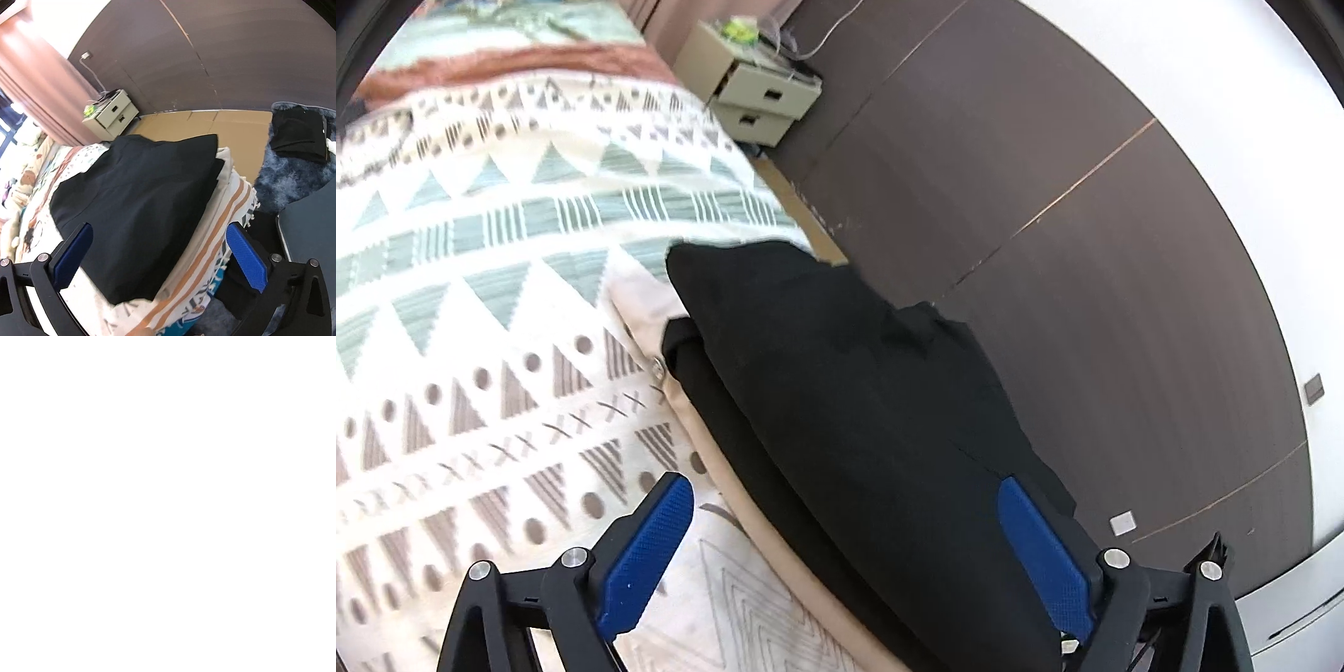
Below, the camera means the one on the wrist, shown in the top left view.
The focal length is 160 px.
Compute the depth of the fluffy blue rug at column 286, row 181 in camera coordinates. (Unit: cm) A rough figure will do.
approximately 59 cm

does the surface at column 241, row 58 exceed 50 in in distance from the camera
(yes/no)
no

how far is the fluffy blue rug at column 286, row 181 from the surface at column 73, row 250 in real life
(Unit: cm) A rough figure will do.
approximately 80 cm

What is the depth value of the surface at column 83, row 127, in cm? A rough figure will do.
approximately 166 cm

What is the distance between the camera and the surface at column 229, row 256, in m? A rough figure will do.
approximately 0.37 m

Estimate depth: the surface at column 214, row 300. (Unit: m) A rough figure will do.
approximately 0.46 m

